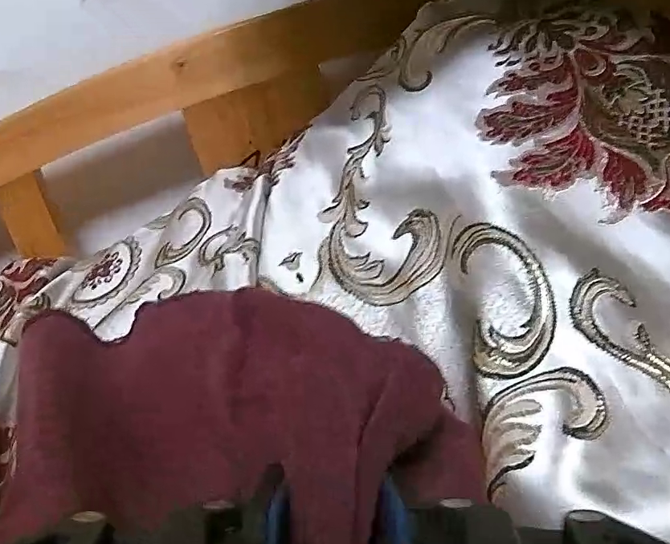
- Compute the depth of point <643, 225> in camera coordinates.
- 8.9 inches.
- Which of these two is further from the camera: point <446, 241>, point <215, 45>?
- Point <215, 45>.
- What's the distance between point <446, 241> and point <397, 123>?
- 4.1 inches.
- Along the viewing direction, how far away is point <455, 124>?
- 12.0 inches.
